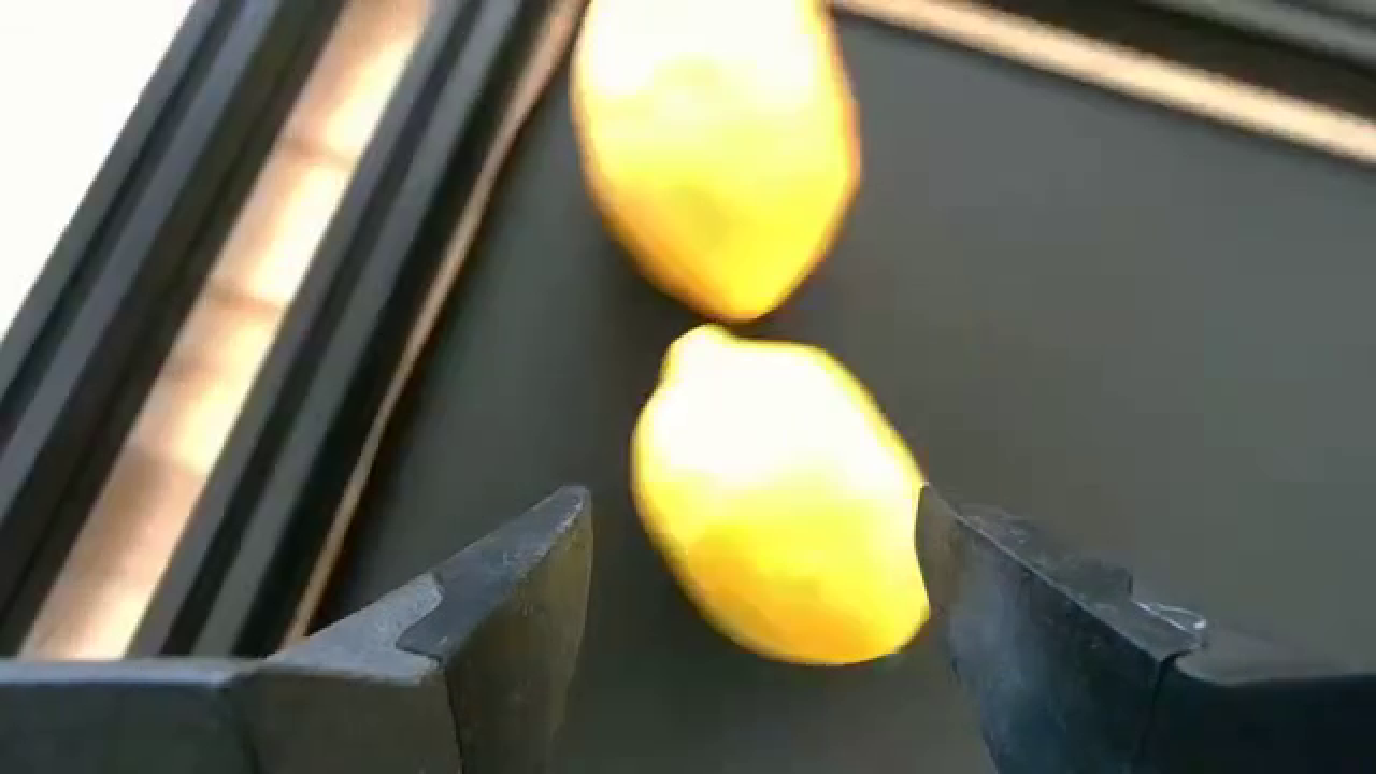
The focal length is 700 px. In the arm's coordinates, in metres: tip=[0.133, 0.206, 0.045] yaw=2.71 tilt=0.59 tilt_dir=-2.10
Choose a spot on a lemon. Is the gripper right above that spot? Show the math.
Lemon: pixel (779, 523)
Going straight down, the gripper lands at: (747, 520)
Gap right in the picture ≈ 0.006 m
Gap up in the picture ≈ -0.001 m
Picture right, in the arm's axes = (cos(yaw), sin(yaw)) = (cos(2.71), sin(2.71)) = (-0.908, 0.418)
Picture up, in the arm's axes = (-sin(yaw), cos(yaw)) = (-0.418, -0.908)
Move = gap right × picture right + gap up × picture up = 0.006 × (-0.908, 0.418) + (-0.001) × (-0.418, -0.908) = (-0.005, 0.003) m
Goal = tip + move = (0.133, 0.206) + (-0.005, 0.003) = (0.128, 0.209) m
Length of the move = √((-0.005)² + 0.003²) = 0.006 m
Lined up (within 0.02 m)? 0.006 < 0.02, so yes
